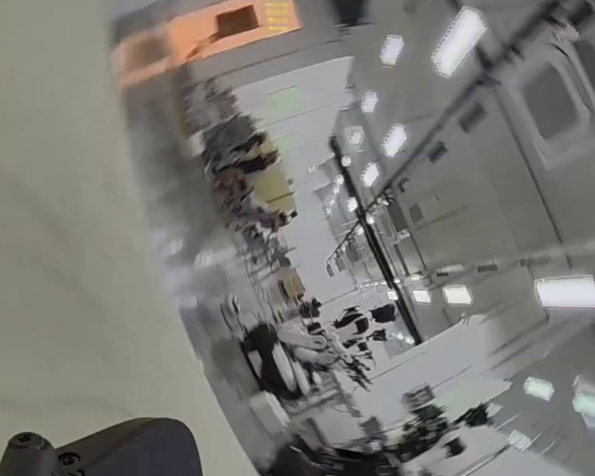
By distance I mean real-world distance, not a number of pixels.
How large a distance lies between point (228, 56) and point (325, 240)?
389.7 centimetres

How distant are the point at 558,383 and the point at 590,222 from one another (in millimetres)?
3886

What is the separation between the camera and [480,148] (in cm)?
769.4

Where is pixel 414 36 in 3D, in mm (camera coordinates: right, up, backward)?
(2324, 4418, -8168)

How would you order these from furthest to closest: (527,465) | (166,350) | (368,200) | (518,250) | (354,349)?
(368,200), (518,250), (354,349), (527,465), (166,350)

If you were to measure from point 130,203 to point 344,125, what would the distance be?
26.173 feet

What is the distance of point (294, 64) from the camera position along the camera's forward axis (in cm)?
724.7

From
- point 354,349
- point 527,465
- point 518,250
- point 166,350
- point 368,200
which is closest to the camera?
point 166,350

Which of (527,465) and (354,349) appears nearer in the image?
(527,465)

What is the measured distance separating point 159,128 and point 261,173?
3.61 m

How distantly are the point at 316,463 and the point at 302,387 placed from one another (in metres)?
2.03

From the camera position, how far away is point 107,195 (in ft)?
2.81

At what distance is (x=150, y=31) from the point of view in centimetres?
496.3

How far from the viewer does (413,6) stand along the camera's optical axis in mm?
8083

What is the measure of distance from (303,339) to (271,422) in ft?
3.48

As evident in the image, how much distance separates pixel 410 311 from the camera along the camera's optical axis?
830.9 cm

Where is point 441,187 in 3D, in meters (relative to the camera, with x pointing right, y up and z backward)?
(3.287, 1.174, -9.166)

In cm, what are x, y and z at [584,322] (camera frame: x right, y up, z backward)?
(492.6, -157.2, -600.2)

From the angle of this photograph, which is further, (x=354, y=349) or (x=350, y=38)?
(x=350, y=38)

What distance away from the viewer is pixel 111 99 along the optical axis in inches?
41.32

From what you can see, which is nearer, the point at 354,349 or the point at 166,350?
the point at 166,350

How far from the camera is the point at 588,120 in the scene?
8.716ft

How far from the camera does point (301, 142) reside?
829.6cm
